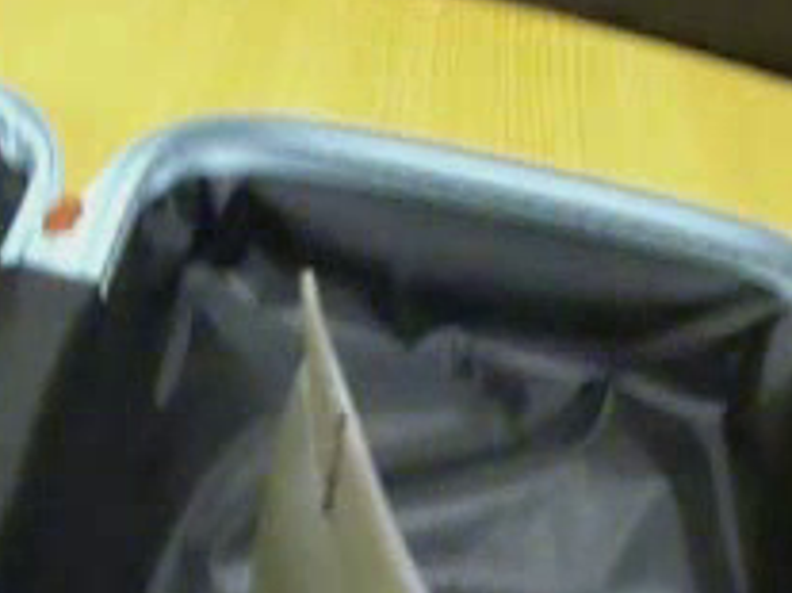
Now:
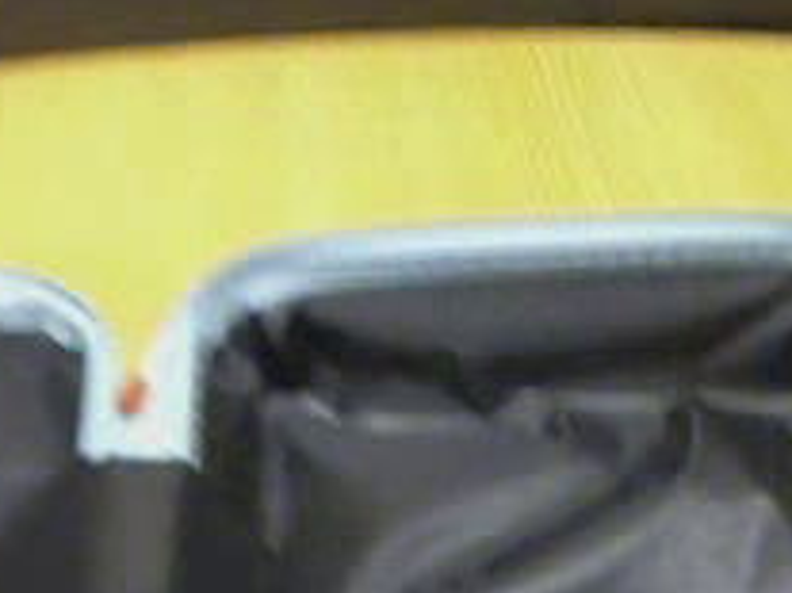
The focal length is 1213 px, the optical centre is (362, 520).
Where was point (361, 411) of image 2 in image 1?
[280, 301]
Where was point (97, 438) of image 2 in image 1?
[16, 246]
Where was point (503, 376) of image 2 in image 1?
[430, 306]
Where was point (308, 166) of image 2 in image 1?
[296, 73]
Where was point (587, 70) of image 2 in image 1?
[597, 65]
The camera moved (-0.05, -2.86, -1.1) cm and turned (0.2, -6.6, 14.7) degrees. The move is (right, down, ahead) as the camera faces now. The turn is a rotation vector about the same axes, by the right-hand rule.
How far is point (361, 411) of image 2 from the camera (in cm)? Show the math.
Same point in image 1: (280, 301)
Lens distortion: too large to triangulate
Estimated depth ≈ 36.5 cm
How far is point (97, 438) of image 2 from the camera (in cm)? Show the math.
Same point in image 1: (16, 246)
Lens distortion: too large to triangulate
Estimated depth ≈ 29.4 cm
